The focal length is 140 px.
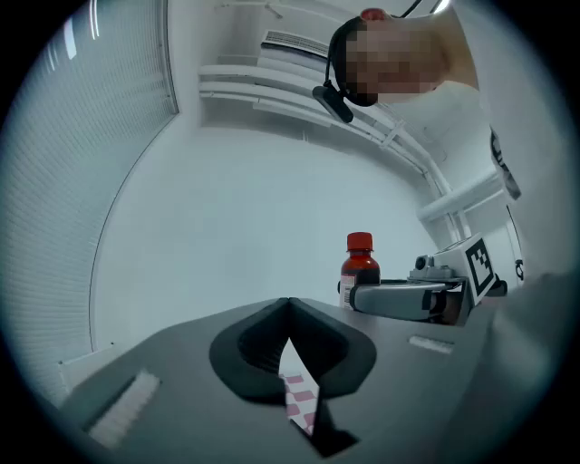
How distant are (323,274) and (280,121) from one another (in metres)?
1.448

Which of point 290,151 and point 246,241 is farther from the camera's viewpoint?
point 290,151

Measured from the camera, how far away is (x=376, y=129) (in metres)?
1.086

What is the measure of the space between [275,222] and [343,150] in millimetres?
1084

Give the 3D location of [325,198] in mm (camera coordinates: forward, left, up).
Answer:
(989, -267, 248)

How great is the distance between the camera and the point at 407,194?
1328 millimetres

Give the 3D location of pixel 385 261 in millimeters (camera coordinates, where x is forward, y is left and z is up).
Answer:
(959, -769, -238)

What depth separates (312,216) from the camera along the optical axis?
0.918 meters

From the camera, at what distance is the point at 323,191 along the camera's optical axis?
1.004m

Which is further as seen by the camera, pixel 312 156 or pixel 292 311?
pixel 312 156

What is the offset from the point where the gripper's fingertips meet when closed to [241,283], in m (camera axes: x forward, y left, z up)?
(0.580, 0.270, -0.224)

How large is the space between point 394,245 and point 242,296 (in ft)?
4.121

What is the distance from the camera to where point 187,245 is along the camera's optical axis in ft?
2.172

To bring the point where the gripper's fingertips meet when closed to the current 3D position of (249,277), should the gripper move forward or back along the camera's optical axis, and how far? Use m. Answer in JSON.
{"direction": "forward", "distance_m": 0.599}

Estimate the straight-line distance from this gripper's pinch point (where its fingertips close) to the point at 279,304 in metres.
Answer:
0.021

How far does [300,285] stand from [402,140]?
190.3cm

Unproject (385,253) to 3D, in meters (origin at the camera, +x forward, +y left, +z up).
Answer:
(0.984, -0.784, -0.176)

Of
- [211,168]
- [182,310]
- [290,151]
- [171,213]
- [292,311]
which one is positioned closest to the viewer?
[292,311]

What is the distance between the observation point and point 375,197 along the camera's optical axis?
1.145 m

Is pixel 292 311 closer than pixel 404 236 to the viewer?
Yes

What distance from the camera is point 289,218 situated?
2.858 ft

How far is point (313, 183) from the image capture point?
3.293 feet

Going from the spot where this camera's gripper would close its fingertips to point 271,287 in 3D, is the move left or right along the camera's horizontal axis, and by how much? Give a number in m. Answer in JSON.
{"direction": "left", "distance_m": 0.111}

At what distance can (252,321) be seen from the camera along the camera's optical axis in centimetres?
7.2

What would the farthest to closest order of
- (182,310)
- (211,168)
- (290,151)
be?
(290,151) > (211,168) > (182,310)

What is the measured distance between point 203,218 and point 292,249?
0.563 metres

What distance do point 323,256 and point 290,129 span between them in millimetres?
1214
